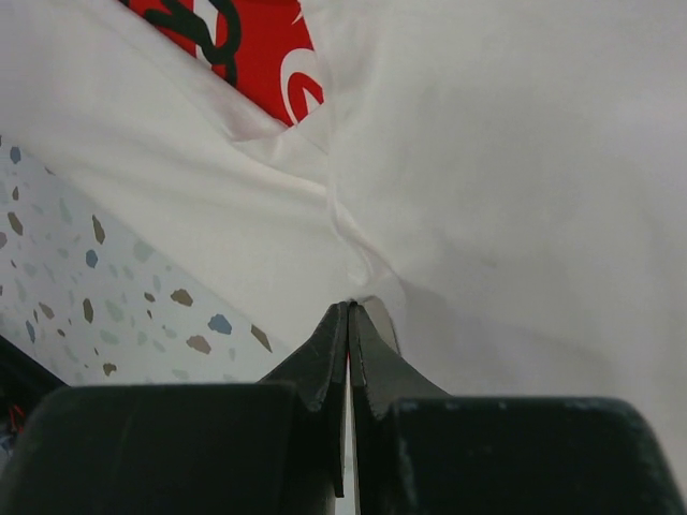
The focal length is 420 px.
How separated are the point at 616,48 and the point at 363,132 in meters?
0.085

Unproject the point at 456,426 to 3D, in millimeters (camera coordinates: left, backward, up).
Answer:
(-8, -32, -12)

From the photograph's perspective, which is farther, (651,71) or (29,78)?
(29,78)

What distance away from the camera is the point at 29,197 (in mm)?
312

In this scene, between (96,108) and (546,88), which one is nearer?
(546,88)

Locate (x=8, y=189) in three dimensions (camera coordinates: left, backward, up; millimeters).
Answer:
(267, -323, 58)

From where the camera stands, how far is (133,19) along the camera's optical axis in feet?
0.693

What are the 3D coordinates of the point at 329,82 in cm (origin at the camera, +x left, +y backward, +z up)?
(0.9, -16.0, 6.9)

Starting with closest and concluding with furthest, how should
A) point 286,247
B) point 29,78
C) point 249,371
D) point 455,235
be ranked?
point 455,235
point 286,247
point 249,371
point 29,78

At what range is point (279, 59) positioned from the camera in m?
0.183

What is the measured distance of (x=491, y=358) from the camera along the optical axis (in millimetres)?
169

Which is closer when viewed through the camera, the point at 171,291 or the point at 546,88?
the point at 546,88

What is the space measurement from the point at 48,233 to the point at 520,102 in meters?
0.333

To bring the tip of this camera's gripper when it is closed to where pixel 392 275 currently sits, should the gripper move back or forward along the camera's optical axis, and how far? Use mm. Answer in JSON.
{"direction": "forward", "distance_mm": 25}

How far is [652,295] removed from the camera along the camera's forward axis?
0.463 ft

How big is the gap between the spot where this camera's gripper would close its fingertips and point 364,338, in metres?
0.042

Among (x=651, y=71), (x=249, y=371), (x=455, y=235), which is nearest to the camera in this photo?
(x=651, y=71)

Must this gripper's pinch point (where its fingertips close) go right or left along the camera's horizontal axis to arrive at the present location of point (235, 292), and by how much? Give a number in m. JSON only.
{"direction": "left", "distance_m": 0.063}

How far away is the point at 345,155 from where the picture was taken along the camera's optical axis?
16.7cm

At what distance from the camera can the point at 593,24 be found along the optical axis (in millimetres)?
128

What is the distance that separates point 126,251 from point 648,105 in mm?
282

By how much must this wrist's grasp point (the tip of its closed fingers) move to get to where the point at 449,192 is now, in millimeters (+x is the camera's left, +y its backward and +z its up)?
(-38, -8, 45)

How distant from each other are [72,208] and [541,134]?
0.976 feet

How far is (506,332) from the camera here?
0.163 m

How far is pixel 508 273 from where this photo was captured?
15.7 centimetres

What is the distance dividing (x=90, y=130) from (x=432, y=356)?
242 millimetres

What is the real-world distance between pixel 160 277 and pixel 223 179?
87 millimetres
